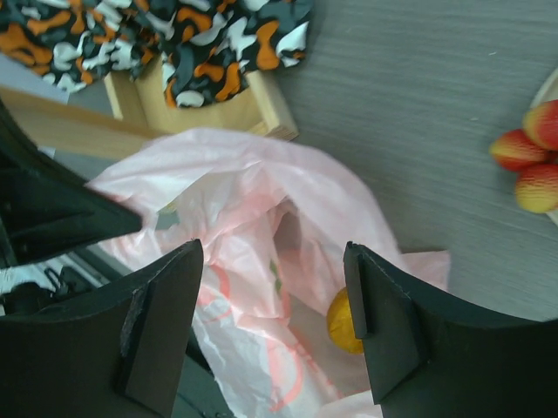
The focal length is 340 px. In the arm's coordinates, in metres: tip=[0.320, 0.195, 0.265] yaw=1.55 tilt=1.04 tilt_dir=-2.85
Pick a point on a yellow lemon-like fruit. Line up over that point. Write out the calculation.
Yellow lemon-like fruit: pixel (340, 318)
Spot straight below the gripper: (386, 244)
Gap right in the picture ~ -0.034 m
Gap up in the picture ~ -0.071 m
Picture right, in the arm's axes = (cos(yaw), sin(yaw)) = (cos(1.55), sin(1.55)) = (0.021, 1.000)
Picture up, in the arm's axes = (-sin(yaw), cos(yaw)) = (-1.000, 0.021)
Move = gap right * picture right + gap up * picture up = -0.034 * (0.021, 1.000) + (-0.071) * (-1.000, 0.021) = (0.070, -0.035) m
Goal = tip + move = (0.320, 0.195) + (0.070, -0.035) = (0.390, 0.160) m
Distance to move = sqrt(0.070**2 + (-0.035)**2) = 0.078 m
Lined up before moving (within 0.02 m)? 0.078 >= 0.02, so no
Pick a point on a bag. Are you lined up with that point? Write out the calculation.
Bag: pixel (285, 244)
Spot straight below the gripper: (386, 244)
Gap right in the picture ~ -0.115 m
Gap up in the picture ~ -0.001 m
Picture right, in the arm's axes = (cos(yaw), sin(yaw)) = (cos(1.55), sin(1.55)) = (0.021, 1.000)
Picture up, in the arm's axes = (-sin(yaw), cos(yaw)) = (-1.000, 0.021)
Move = gap right * picture right + gap up * picture up = -0.115 * (0.021, 1.000) + (-0.001) * (-1.000, 0.021) = (-0.001, -0.115) m
Goal = tip + move = (0.320, 0.195) + (-0.001, -0.115) = (0.319, 0.080) m
Distance to move = sqrt((-0.001)**2 + (-0.115)**2) = 0.115 m
Lined up (within 0.02 m)? 0.115 >= 0.02, so no
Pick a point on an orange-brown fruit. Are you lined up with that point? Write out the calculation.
Orange-brown fruit: pixel (537, 182)
Spot straight below the gripper: (386, 244)
Gap right in the picture ~ 0.125 m
Gap up in the picture ~ 0.048 m
Picture right, in the arm's axes = (cos(yaw), sin(yaw)) = (cos(1.55), sin(1.55)) = (0.021, 1.000)
Picture up, in the arm's axes = (-sin(yaw), cos(yaw)) = (-1.000, 0.021)
Move = gap right * picture right + gap up * picture up = 0.125 * (0.021, 1.000) + 0.048 * (-1.000, 0.021) = (-0.045, 0.126) m
Goal = tip + move = (0.320, 0.195) + (-0.045, 0.126) = (0.275, 0.321) m
Distance to move = sqrt((-0.045)**2 + 0.126**2) = 0.134 m
Lined up (within 0.02 m)? 0.134 >= 0.02, so no
